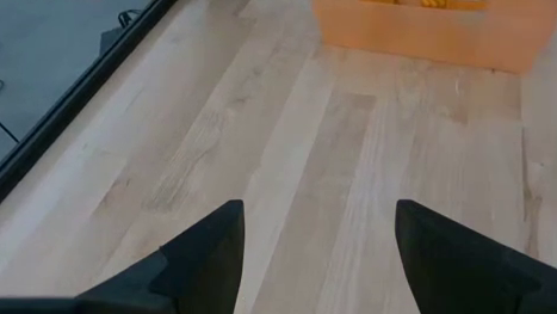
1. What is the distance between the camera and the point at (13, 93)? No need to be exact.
approximately 199 centimeters
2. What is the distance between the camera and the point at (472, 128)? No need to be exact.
approximately 36 centimeters
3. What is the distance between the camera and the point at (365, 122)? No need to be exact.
approximately 39 centimeters
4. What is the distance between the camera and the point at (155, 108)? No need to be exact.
approximately 46 centimeters
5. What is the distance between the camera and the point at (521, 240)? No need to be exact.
approximately 29 centimeters
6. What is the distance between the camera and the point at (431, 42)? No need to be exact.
approximately 41 centimeters
